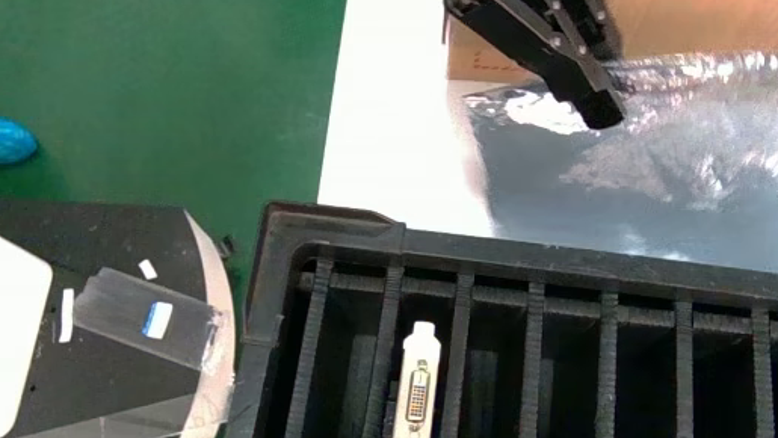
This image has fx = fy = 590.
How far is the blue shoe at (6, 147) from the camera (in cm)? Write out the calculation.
True size ≈ 9.5 cm
Edge pixels: (0, 164), (16, 123)
Size in pixels = sqrt((16 - 0)^2 + (164 - 123)^2) = 44 px
Distance from the camera = focal length * true size / size in pixels = 590 * 9.5 / 44 = 127.4 cm
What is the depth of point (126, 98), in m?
1.341
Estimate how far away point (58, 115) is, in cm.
133.9
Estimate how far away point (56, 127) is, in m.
1.330
